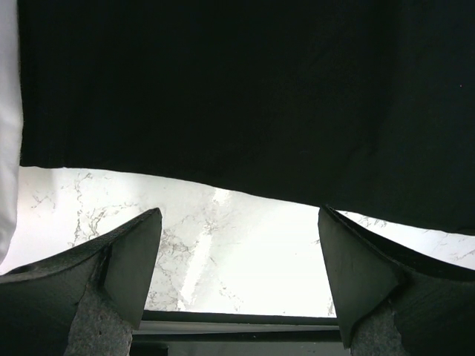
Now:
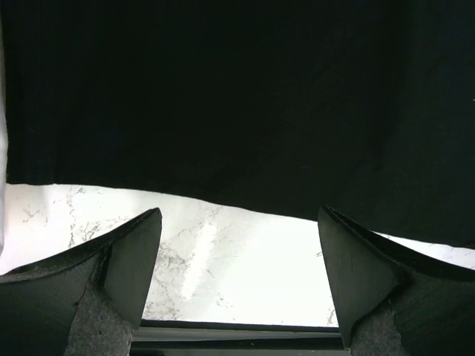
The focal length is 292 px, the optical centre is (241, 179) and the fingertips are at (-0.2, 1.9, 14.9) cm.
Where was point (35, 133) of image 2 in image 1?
[48, 115]
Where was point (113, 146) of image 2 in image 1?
[121, 130]
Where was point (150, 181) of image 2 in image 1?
[155, 166]
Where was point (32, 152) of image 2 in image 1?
[44, 134]
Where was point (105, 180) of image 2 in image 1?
[112, 164]
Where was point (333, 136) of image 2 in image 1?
[329, 121]
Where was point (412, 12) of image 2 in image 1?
[400, 1]
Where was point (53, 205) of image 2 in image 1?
[61, 191]
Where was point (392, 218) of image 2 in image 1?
[388, 203]
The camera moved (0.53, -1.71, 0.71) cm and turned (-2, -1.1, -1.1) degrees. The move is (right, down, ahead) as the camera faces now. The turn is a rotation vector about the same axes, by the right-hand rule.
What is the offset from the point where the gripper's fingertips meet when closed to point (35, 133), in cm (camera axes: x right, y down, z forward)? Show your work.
Same point in image 1: (48, 115)
Lens distortion: small
Without the rotation = (48, 115) rotated by (2, 1.1, 1.1) degrees = (56, 101)
Shift in y = 101 − 133 = -32 px
Pixels from centre = 101 − 179 = -78 px
Depth = (focal length × move down − pixels from centre × move ahead) / shift = (292 × (-1.71) − (-78) × 0.71) / (-32) = (-499.32 − (-55.38)) / (-32) = -443.94 / (-32) = 13.9 cm
Right of the camera ≈ -10.0 cm
Down from the camera ≈ -2.2 cm
From the fingertips = (right, down, depth) − fingertips = (-10.0, -2.2, 13.9) − (-0.2, 1.9, 14.9) = (-9.8, -4.1, -1.0) cm
Between the fingers? no
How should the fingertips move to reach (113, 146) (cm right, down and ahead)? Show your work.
Same point in image 1: (121, 130)
Lens distortion: small
Without the rotation = (121, 130) rotated by (2, 1.1, 1.1) degrees = (128, 118)
Shift in y = 118 − 146 = -28 px
Pixels from centre = 118 − 179 = -61 px
Depth = (focal length × move down − pixels from centre × move ahead) / shift = (292 × (-1.71) − (-61) × 0.71) / (-28) = (-499.32 − (-43.31)) / (-28) = -456.01 / (-28) = 16.3 cm
Right of the camera = (x − centre x) × depth / focal length = (113 − 241) × 16.3 / 292 = -7.1 cm
Down from the camera = (y − centre y) × depth / focal length = (146 − 179) × 16.3 / 292 = -1.8 cm
From the fingertips = (right, down, depth) − fingertips = (-7.1, -1.8, 16.3) − (-0.2, 1.9, 14.9) = (-6.9, -3.7, 1.4) cm
Between the fingers? no
